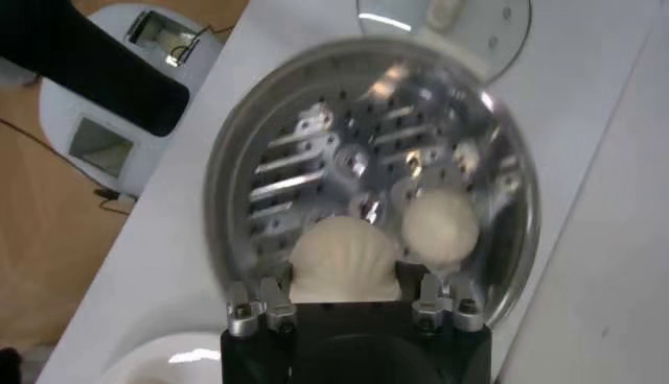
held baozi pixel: [343, 259]
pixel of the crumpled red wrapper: crumpled red wrapper not visible
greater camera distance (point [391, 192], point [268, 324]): point [391, 192]
